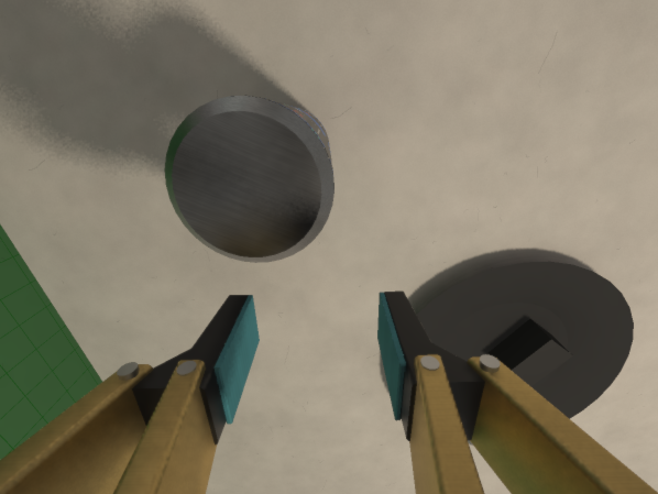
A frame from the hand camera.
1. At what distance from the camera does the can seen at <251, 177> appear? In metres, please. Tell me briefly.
About 0.087 m from the camera.
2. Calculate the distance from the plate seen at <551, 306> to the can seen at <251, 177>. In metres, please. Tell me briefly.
Looks like 0.297 m.
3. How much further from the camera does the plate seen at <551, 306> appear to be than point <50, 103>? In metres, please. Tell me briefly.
By about 0.066 m.
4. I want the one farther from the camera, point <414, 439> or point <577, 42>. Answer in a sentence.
Point <577, 42> lies farther out.
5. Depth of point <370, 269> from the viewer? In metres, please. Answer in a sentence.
That's 0.253 m.
